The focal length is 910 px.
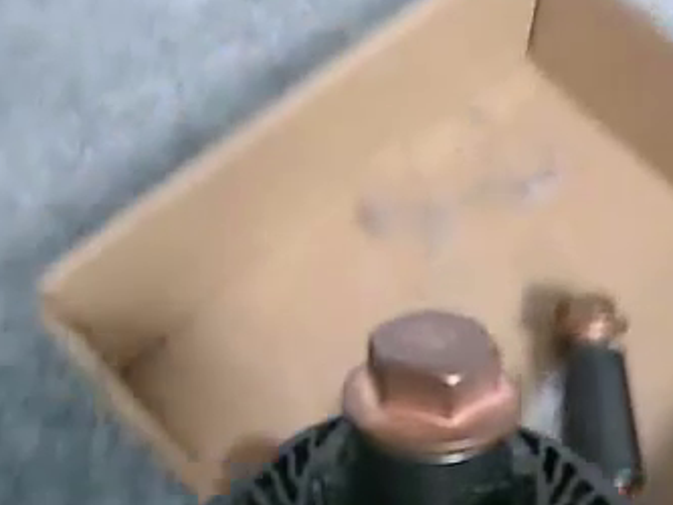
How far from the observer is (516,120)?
0.280 meters

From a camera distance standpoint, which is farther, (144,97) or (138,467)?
(144,97)

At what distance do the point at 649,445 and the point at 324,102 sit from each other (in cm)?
12.4

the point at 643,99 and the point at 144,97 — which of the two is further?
the point at 144,97

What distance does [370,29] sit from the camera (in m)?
0.298

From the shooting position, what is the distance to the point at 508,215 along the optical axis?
0.266m

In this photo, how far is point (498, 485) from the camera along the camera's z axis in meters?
0.106

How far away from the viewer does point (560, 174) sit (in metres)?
0.271

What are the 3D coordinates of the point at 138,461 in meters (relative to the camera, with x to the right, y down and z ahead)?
(-0.049, 0.052, 0.238)

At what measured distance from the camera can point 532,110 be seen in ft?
0.925

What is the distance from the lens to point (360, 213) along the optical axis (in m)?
0.267

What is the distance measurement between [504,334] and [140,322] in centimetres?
9.5

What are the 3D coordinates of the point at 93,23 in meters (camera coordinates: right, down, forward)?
(-0.073, -0.071, 0.299)

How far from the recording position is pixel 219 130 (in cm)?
28.2

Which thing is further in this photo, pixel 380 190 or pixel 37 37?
pixel 37 37

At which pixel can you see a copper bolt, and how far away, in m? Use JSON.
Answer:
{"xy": [431, 378], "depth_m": 0.102}

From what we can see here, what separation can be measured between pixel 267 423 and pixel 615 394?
0.090 meters

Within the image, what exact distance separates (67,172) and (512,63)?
136 millimetres
